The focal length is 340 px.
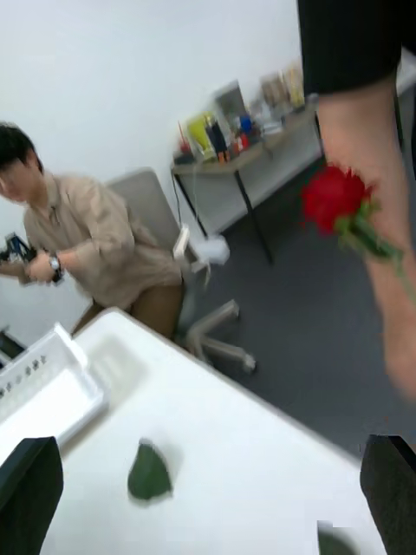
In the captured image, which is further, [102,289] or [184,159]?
[184,159]

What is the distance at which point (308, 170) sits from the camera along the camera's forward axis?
3.18m

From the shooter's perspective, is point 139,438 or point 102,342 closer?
point 139,438

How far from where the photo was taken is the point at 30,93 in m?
1.88

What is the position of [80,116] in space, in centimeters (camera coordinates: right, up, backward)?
(-74.1, 97.4, -203.1)

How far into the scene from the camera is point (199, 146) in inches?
90.16

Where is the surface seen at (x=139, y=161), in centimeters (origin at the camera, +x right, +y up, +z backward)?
(-43.5, 78.9, -229.4)

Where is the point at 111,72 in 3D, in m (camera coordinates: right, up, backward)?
(-0.559, 1.251, -2.046)

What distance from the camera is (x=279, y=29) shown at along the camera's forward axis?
8.314ft

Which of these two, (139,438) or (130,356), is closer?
(139,438)

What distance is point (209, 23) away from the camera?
226.6cm

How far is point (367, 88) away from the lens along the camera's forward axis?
0.34 metres

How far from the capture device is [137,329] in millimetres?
926

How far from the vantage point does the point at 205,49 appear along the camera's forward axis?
2.30m

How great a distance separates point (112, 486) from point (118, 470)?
2.6 cm

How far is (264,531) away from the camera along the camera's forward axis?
431mm

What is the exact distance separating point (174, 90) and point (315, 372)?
196.6cm

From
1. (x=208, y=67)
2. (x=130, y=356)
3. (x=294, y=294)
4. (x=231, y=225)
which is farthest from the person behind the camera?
(x=231, y=225)

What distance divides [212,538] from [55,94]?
2.22 metres

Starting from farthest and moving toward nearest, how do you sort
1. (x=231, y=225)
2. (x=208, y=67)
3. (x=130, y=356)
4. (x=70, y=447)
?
(x=231, y=225) → (x=208, y=67) → (x=130, y=356) → (x=70, y=447)

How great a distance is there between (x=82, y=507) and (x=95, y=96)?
7.014 feet

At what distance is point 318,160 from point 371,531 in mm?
3299

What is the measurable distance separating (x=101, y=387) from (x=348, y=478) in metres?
0.49
